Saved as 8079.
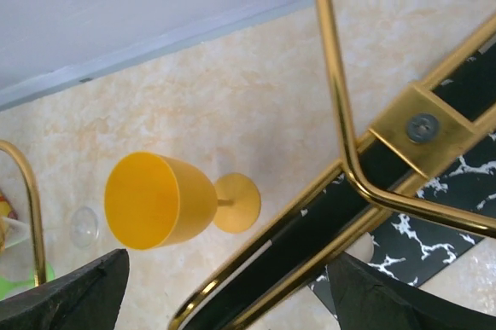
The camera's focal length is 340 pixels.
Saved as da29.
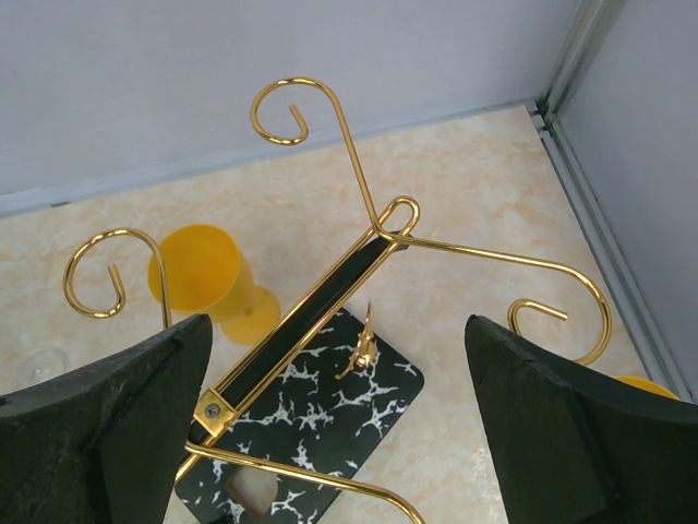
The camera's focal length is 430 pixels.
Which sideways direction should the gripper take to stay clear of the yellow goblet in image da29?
Right
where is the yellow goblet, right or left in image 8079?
Left
